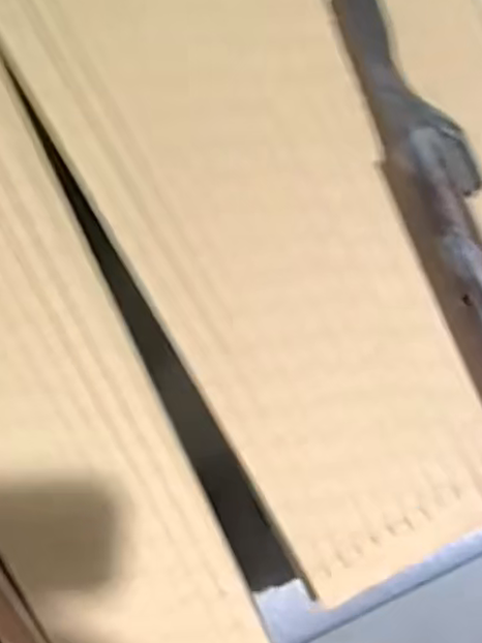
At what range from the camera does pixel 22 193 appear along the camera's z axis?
0.312m

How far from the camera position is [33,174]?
0.315 meters

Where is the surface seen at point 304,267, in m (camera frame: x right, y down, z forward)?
(0.027, -0.020, 0.303)

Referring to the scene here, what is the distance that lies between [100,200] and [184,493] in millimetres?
125

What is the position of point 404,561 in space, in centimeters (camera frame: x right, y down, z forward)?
(6.9, 10.0, 27.3)

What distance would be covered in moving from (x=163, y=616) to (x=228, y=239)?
0.160 m

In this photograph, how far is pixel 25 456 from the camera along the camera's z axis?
0.288 metres

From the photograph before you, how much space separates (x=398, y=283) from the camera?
30.3cm

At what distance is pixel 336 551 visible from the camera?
0.274 metres

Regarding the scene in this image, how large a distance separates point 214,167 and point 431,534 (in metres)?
0.177

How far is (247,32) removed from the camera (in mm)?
327

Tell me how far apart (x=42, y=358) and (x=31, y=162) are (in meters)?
0.080

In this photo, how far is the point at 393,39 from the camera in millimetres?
323

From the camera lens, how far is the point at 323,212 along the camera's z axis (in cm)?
30.9

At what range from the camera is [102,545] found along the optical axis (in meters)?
0.282

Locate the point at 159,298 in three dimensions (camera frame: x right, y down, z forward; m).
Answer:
(-0.033, -0.007, 0.302)

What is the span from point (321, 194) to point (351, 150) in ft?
0.073

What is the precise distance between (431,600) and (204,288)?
1204 mm
